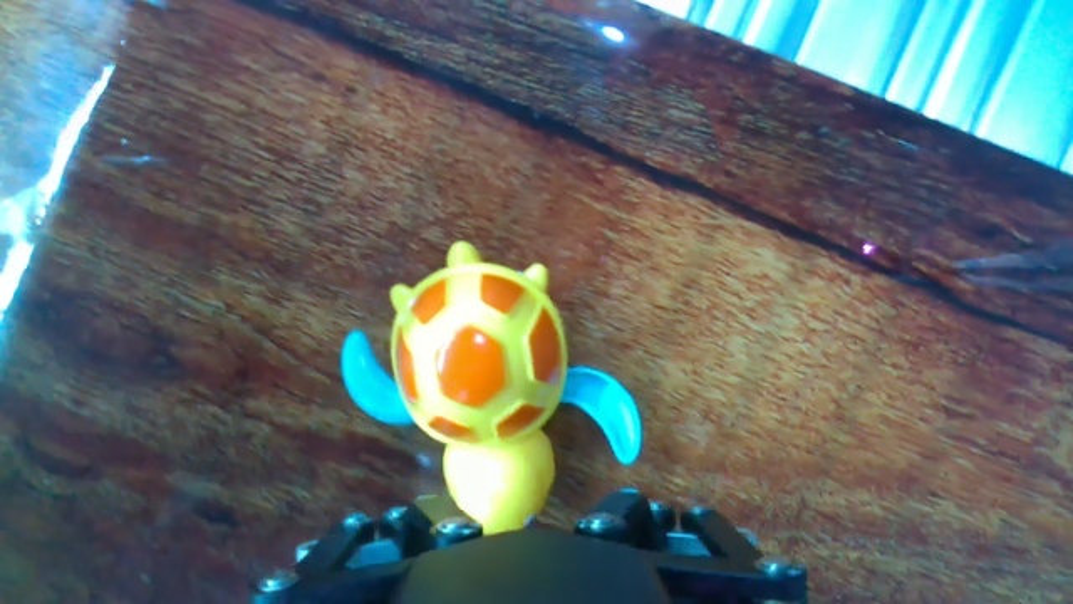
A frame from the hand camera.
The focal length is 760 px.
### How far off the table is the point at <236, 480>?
0.0cm

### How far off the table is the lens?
31.8cm

